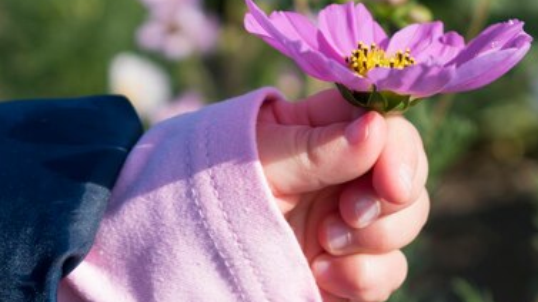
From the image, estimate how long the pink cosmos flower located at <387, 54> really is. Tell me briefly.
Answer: Around 7.0 centimeters, longest side.
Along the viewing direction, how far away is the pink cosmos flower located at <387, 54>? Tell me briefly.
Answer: Roughly 49.9 centimeters from the viewpoint.
